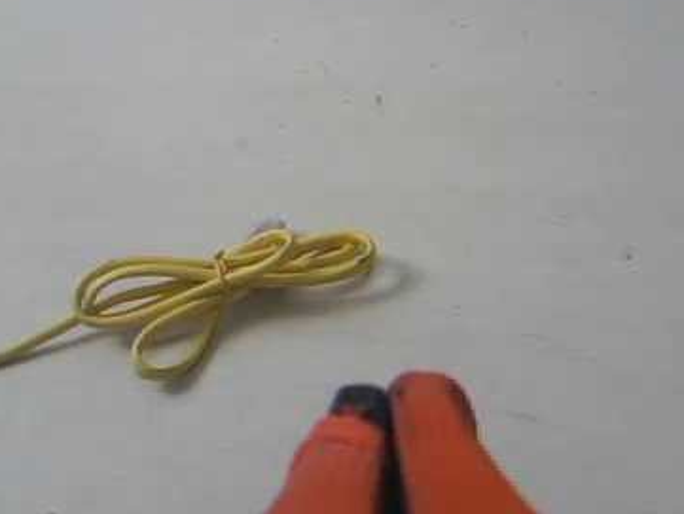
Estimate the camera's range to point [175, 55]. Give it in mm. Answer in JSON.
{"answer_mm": 594}

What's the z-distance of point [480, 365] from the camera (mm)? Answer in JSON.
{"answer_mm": 361}

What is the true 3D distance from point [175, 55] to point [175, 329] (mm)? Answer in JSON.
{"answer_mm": 265}

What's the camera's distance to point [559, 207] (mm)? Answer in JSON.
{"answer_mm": 434}

